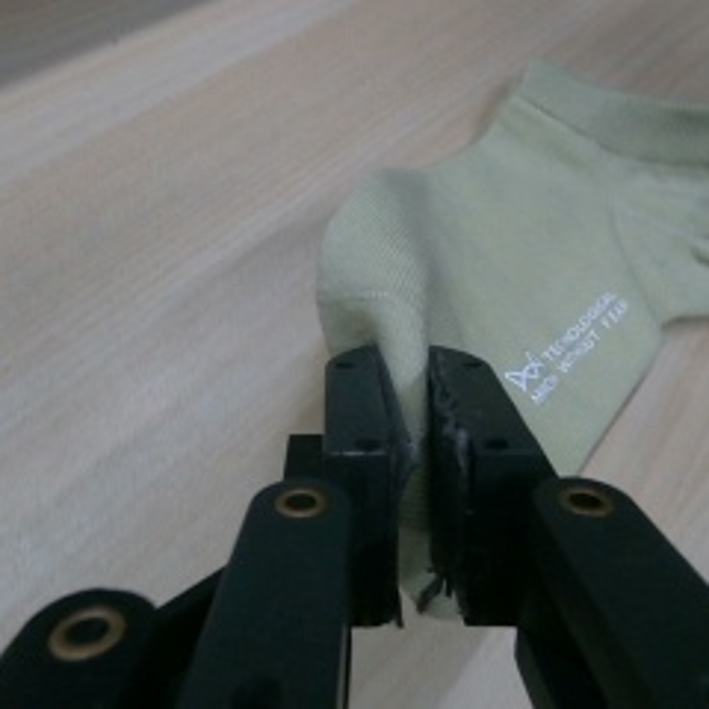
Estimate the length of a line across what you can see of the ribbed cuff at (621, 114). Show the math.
True size ≈ 1.7 cm
Opposite edges: (613, 148), (627, 94)
Apparent size = √((627 - 613)² + (148 - 94)²) = 56 px
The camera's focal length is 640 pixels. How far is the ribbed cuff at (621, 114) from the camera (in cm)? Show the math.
Distance from the camera = focal length × true size / apparent size = 640 × 1.7 / 56 = 19.4 cm
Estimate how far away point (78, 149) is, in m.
0.17
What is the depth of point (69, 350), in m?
0.14
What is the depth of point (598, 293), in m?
0.17
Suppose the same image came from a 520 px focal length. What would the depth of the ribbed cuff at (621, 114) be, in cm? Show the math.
Distance from the camera = focal length × true size / apparent size = 520 × 1.7 / 56 = 15.8 cm
